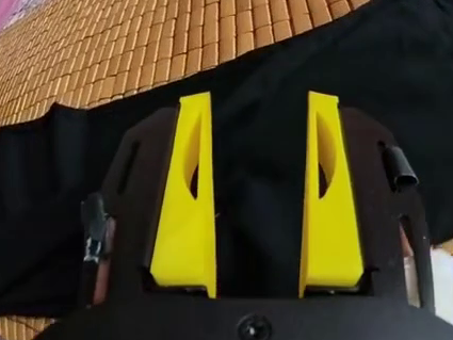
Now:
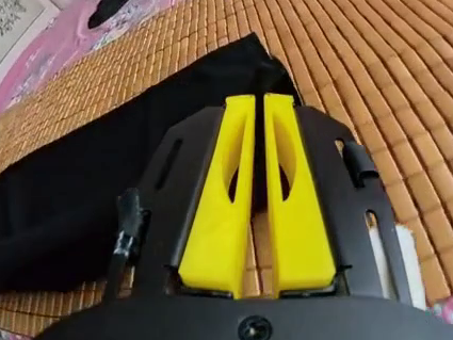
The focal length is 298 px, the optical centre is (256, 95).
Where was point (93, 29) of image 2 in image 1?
out of view
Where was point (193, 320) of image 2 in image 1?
on the gripper
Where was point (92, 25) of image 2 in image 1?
out of view
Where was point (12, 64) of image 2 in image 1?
out of view
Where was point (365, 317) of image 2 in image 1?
on the gripper
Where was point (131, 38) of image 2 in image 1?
out of view
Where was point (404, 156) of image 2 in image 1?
out of view
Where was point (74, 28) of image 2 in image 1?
out of view
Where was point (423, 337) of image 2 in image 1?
on the gripper
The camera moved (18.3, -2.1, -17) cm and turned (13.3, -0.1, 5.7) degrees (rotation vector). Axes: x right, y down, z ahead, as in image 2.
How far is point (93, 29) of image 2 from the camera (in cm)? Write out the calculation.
Same point in image 1: out of view, so can't triangulate
Depth ≈ 108.7 cm
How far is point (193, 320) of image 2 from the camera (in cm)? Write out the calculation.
Same point in image 1: it moves with the camera, so can't triangulate
Depth ≈ 4.5 cm
